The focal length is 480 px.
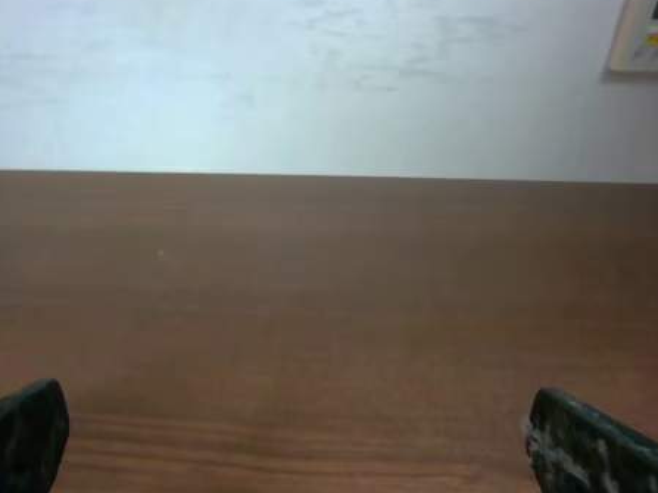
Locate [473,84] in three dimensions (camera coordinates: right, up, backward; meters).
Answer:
(0.169, 0.190, -0.569)

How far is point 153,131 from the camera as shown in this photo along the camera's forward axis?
23.21 inches

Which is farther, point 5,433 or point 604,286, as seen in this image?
point 604,286

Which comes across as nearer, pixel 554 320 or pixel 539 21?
pixel 554 320

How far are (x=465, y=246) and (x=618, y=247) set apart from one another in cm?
15.5

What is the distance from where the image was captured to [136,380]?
31.6 cm

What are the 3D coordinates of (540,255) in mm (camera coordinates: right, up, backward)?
(206, -9, -478)

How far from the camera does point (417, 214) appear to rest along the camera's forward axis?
0.543 meters

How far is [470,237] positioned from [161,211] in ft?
1.104

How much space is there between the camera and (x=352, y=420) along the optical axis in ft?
0.980

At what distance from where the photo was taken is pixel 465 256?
47.0 centimetres

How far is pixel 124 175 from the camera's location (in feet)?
1.986

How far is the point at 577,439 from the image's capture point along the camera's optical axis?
82 mm

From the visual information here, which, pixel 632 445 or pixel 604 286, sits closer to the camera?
pixel 632 445

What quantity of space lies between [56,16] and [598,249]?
2.089 feet

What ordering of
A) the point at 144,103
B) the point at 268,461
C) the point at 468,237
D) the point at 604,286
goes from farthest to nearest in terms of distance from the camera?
the point at 144,103
the point at 468,237
the point at 604,286
the point at 268,461

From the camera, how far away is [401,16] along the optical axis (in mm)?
529

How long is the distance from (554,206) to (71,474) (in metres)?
0.540

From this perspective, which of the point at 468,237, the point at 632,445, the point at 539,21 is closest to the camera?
the point at 632,445

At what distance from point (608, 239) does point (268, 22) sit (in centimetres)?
43.3

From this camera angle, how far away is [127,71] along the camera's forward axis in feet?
1.808

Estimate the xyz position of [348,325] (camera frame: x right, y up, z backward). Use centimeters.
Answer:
(1.4, -6.2, -37.6)

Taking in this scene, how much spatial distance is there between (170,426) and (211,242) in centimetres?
22.1
